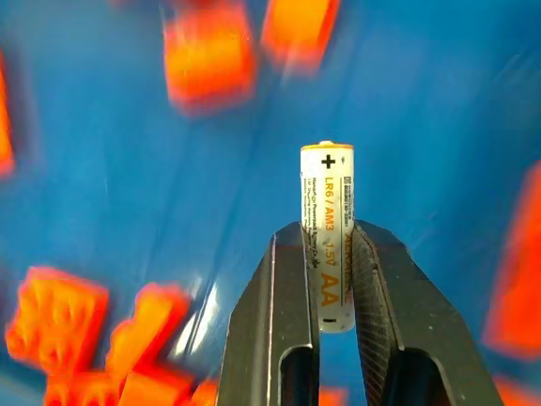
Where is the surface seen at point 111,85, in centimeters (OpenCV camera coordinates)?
(-7.1, -5.2, 16.4)

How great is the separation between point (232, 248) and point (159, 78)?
80 millimetres

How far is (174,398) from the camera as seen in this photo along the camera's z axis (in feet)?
0.415

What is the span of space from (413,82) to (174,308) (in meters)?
0.131

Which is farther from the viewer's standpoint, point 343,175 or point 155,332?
point 155,332

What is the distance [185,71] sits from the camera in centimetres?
15.8

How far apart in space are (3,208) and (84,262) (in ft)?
0.159

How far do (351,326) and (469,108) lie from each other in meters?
0.101

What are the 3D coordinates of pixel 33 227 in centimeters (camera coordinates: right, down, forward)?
(-10.3, 1.1, 16.1)

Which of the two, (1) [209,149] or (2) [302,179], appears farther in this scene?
(1) [209,149]

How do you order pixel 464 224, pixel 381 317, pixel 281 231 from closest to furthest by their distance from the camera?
1. pixel 381 317
2. pixel 281 231
3. pixel 464 224

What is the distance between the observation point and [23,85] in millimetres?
173

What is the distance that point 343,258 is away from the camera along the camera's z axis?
0.307 ft

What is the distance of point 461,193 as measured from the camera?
0.458ft

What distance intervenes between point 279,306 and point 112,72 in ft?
0.473

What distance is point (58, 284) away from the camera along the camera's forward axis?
15.0cm

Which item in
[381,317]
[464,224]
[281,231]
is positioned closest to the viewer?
[381,317]

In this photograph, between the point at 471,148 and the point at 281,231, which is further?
the point at 471,148

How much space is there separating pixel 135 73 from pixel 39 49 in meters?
0.051

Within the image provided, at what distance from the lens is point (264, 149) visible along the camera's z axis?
0.153 meters

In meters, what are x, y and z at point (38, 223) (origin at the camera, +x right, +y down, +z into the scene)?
(-0.101, 0.009, 0.161)

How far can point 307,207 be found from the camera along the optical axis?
0.097m

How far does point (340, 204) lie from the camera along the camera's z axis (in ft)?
0.307
